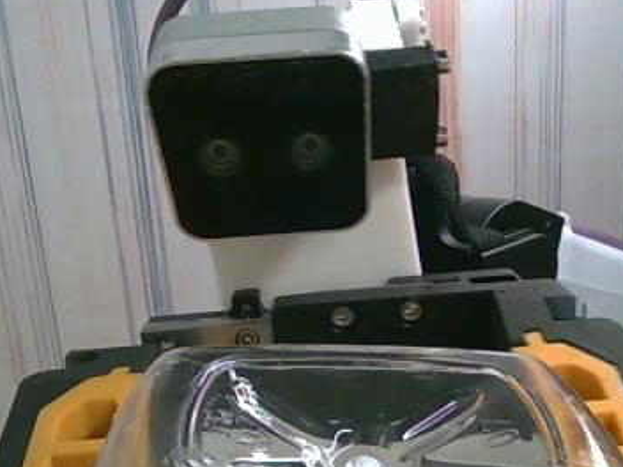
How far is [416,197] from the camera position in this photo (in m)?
0.261

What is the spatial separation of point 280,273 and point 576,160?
0.608 m

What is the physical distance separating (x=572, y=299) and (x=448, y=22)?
22.74 inches

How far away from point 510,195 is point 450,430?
0.657 meters

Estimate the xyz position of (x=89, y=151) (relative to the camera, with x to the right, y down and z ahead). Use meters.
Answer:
(-0.211, -0.078, 0.679)

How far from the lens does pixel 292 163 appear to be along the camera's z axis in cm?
14.4

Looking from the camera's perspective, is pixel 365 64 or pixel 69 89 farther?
pixel 69 89

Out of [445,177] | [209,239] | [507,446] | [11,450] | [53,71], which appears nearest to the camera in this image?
[507,446]

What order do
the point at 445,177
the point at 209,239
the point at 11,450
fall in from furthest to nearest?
1. the point at 445,177
2. the point at 209,239
3. the point at 11,450

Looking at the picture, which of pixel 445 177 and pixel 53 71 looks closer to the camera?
pixel 445 177

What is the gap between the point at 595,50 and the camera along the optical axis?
68.7 centimetres

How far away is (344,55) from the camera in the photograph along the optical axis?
0.131 m

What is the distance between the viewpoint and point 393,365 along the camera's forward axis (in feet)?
0.307

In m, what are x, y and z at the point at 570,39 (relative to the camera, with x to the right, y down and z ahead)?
(0.258, -0.193, 0.684)

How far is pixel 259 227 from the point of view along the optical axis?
0.153 m

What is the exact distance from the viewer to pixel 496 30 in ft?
2.229

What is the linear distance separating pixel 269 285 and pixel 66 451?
0.067 m

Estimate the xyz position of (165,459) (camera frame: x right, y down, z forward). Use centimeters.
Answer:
(-1.6, 2.5, 7.7)

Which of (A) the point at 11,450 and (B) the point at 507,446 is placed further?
(A) the point at 11,450

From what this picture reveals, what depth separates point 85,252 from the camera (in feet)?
2.281

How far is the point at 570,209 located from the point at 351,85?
25.18 inches

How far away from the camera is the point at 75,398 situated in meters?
0.135
